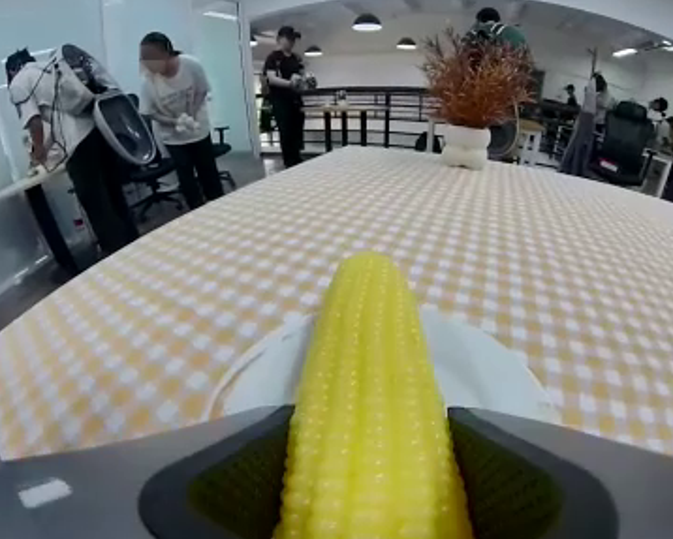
Guess how far the spot at pixel x=632, y=243 is from the lens.
(A) 20.0 inches
(B) 42.1 inches
(C) 88.4 inches
(D) 9.5 inches
D
What distance is the spot at pixel x=563, y=132 from the camera at?
(A) 65.6 inches
(B) 122.6 inches
(C) 229.2 inches
B
i need the depth for the spot at pixel x=593, y=354
(A) 10.7 inches
(B) 5.2 inches
B
camera to the spot at pixel x=172, y=203 distance pls
(A) 214.2 inches
(B) 102.4 inches
(C) 70.8 inches
(D) 148.1 inches
B
